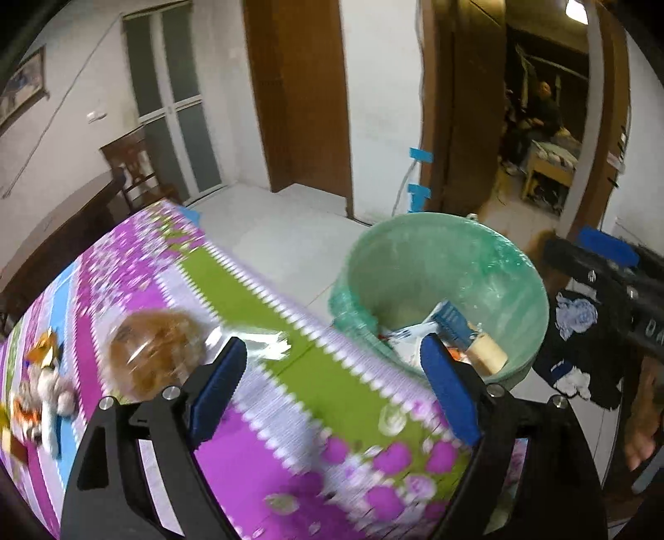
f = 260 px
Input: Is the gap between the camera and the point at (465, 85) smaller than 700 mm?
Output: No
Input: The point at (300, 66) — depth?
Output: 1339 mm
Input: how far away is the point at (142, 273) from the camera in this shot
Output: 282 mm
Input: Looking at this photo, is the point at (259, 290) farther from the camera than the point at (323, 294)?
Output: No
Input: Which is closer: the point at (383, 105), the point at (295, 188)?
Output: The point at (383, 105)
